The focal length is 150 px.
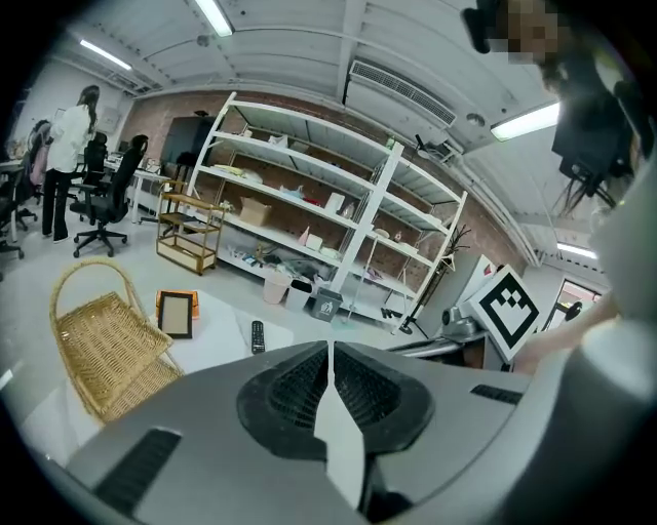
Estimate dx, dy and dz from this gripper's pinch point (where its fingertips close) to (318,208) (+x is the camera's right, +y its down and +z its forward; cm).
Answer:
(-12.6, -58.5, 127.9)

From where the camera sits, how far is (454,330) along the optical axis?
5.25 inches

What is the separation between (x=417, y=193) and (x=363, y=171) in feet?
2.635

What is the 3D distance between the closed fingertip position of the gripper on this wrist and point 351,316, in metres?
1.875

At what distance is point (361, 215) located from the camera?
1951 millimetres

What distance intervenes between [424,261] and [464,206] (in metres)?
1.598

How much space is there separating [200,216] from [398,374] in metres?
2.636

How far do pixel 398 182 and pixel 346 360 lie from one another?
7.582 ft

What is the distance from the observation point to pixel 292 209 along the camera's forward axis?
1.979 m

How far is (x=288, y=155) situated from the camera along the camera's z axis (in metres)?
1.316

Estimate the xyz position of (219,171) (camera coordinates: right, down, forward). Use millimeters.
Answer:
(-1163, -976, 1252)

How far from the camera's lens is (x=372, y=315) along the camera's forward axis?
1.721 meters

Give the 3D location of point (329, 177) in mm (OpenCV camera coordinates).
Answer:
(-28, -1020, 1653)

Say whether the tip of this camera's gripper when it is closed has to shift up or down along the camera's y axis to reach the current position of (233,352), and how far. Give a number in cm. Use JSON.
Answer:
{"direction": "down", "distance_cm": 22.5}

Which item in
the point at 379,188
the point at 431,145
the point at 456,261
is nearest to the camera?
the point at 379,188

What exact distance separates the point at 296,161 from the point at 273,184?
56.1 cm

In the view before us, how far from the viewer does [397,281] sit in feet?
6.589

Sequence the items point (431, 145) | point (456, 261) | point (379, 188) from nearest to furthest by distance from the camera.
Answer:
point (379, 188)
point (431, 145)
point (456, 261)

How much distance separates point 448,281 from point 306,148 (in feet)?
8.742

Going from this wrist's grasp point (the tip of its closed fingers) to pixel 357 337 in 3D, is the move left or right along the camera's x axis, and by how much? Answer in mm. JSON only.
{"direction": "right", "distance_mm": 262}

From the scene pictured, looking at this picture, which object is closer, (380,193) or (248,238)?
(380,193)

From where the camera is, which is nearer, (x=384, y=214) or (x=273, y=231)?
(x=273, y=231)

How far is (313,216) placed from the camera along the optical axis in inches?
79.46

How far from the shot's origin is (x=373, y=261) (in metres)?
2.221

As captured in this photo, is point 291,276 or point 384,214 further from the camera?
point 384,214

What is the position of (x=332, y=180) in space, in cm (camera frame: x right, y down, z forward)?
(0.8, -100.8, 170.4)

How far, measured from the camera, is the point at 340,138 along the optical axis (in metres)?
1.392
